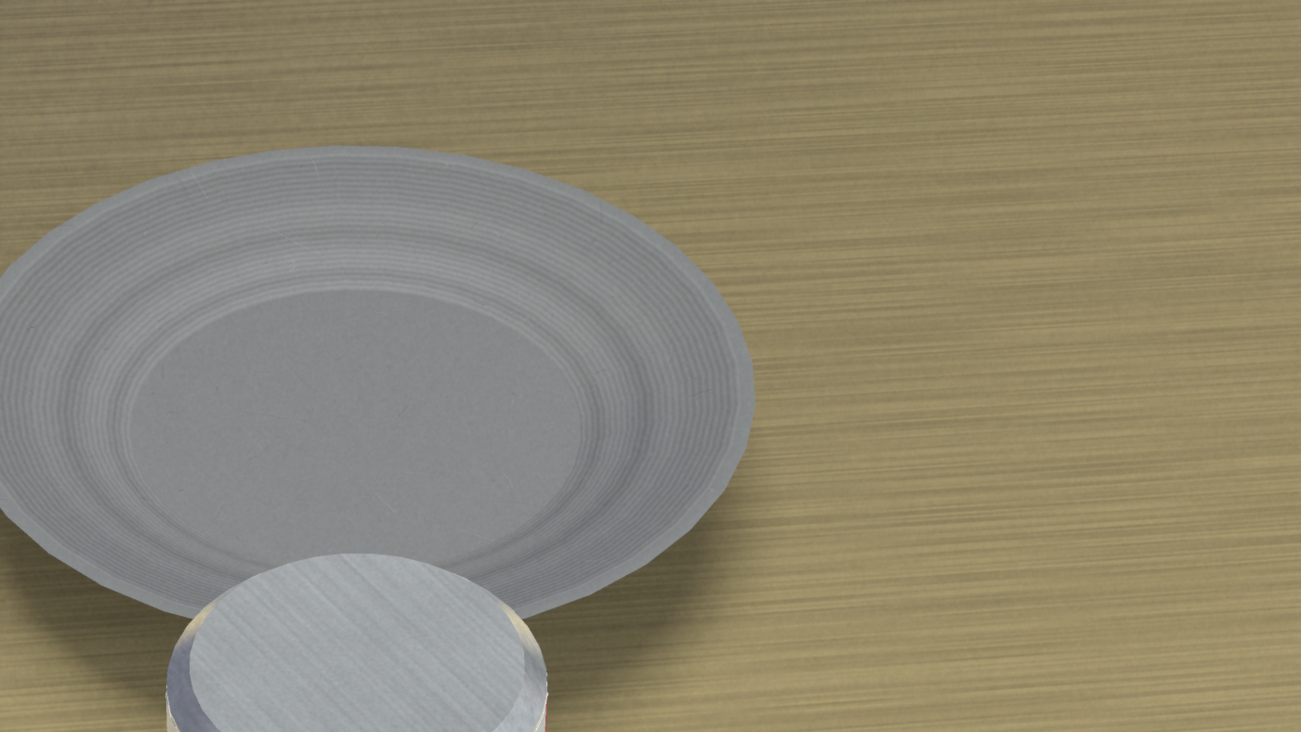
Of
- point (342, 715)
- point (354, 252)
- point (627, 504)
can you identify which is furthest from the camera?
point (354, 252)

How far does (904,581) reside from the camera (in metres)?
0.950

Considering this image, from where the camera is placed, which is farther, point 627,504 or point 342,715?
point 627,504

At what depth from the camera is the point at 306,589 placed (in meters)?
0.753

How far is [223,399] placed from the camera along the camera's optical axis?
38.70 inches

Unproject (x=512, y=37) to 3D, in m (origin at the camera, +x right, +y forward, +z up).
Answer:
(-0.036, 1.114, 0.086)

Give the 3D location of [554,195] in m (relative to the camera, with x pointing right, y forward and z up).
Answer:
(-0.023, 1.029, 0.041)

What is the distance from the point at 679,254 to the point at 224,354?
0.110 metres

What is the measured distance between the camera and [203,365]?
0.993 m

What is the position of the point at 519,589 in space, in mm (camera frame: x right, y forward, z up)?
(-28, 919, -48)

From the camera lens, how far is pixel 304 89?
1.091m

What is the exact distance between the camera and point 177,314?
100.3cm

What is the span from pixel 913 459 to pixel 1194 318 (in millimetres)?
92

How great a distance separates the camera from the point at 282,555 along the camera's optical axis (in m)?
0.941

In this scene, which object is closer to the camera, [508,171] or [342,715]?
[342,715]

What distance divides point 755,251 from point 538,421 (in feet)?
0.298

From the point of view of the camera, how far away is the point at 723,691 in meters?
0.918

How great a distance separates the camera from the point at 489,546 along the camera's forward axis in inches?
37.23

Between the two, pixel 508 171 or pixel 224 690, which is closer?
pixel 224 690

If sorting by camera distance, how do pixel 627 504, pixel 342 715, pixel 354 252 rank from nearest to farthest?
pixel 342 715, pixel 627 504, pixel 354 252

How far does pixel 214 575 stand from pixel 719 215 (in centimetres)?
19.1

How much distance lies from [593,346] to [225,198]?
9.9 cm

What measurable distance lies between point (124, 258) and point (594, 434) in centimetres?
12.2
